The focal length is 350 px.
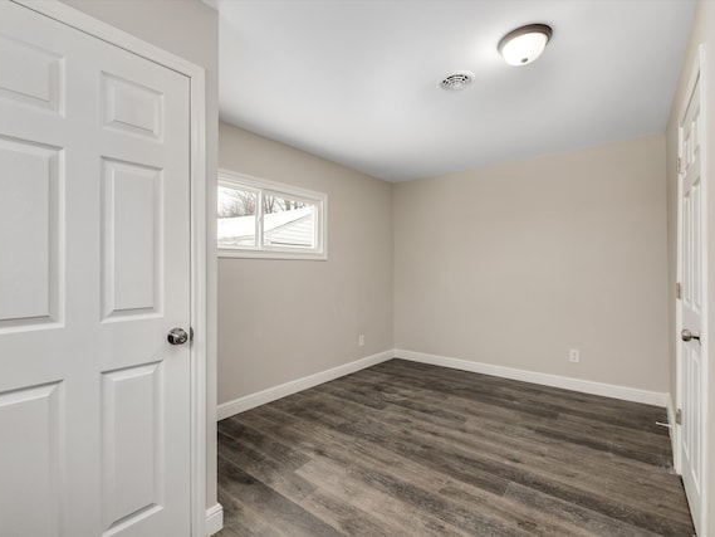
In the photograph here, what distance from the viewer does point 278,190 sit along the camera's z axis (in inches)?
134

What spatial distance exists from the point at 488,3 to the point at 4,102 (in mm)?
1961

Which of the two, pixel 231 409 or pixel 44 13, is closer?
pixel 44 13

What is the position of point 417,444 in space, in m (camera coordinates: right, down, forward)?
(0.43, 1.26, 2.53)

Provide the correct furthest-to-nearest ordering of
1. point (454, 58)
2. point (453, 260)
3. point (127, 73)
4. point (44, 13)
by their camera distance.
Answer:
point (453, 260), point (454, 58), point (127, 73), point (44, 13)

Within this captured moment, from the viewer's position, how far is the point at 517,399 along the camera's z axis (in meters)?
3.43

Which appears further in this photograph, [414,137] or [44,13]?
[414,137]

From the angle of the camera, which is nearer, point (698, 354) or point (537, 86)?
point (698, 354)

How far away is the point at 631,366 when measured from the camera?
135 inches

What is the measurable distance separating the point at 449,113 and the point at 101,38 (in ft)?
7.65

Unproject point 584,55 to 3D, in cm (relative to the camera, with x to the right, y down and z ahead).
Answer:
(131, -123, 208)

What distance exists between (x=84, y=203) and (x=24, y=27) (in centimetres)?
58

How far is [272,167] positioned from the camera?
132 inches

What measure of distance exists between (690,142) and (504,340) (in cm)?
269

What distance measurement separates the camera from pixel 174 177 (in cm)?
149

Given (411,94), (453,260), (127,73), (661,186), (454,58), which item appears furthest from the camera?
(453,260)

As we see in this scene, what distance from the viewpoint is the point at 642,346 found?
3.39 metres

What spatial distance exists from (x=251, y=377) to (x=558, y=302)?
3.23 metres

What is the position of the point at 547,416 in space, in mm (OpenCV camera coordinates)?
(1602, 1259, 3034)

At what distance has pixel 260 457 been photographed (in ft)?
7.58

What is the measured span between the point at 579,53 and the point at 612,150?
6.26 feet

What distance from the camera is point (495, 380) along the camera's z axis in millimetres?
3998

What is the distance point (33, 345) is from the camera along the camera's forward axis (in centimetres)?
113
